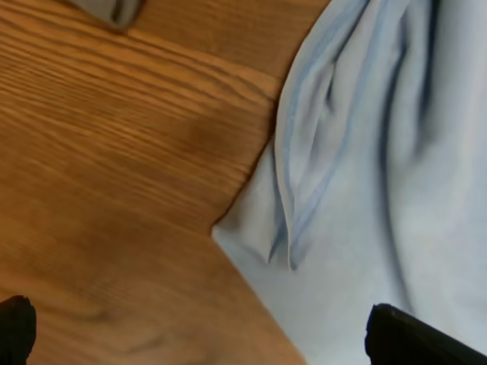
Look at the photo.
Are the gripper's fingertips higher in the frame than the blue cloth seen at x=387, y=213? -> No.
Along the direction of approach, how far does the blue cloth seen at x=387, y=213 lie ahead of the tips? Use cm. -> The blue cloth seen at x=387, y=213 lies ahead of the gripper tips, along the gripper axis, by 9.4 centimeters.
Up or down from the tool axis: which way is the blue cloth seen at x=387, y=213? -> To aim directly at the blue cloth seen at x=387, y=213, the end effector must shift, in its own frame, down.
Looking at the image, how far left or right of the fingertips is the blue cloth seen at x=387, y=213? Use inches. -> With respect to the gripper tips, the lateral displacement of the blue cloth seen at x=387, y=213 is 4.0 inches to the right.
